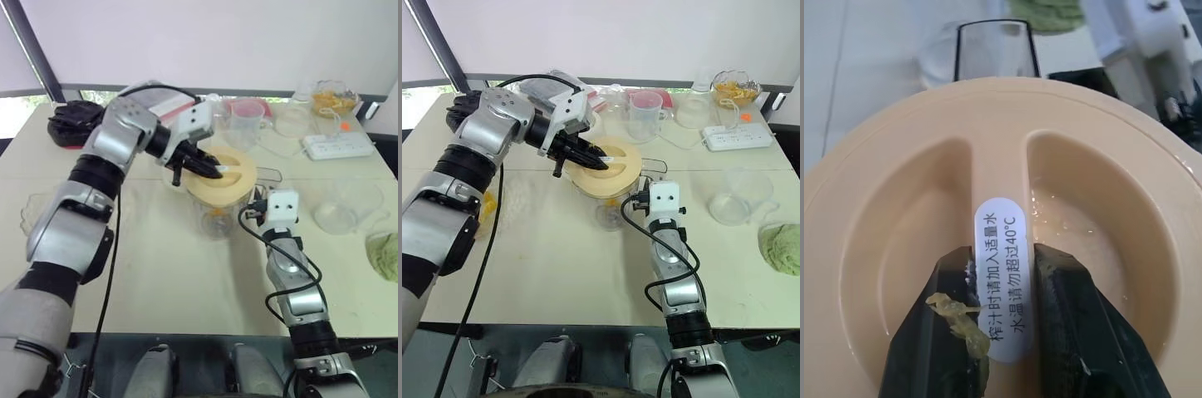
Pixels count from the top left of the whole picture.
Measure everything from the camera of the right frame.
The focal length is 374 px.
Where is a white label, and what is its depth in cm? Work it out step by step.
Position in the image: (1002, 265)
Endpoints: (999, 197), (1008, 362)
Apparent size = √((1008 - 999)² + (362 - 197)²) = 165 px
Real size ≈ 4.3 cm
Depth = focal length · real size / apparent size = 374 · 4.3 / 165 = 9.7 cm
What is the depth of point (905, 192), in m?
0.123
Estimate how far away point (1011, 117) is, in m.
0.119
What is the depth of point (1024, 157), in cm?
11.1
